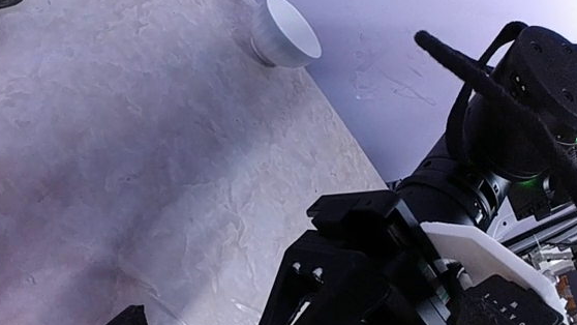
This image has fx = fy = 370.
### Jaw opening for the white bowl at (283,39)?
about 10 cm

### Tell me the distance from the viewpoint to the white bowl at (283,39).
about 46 cm

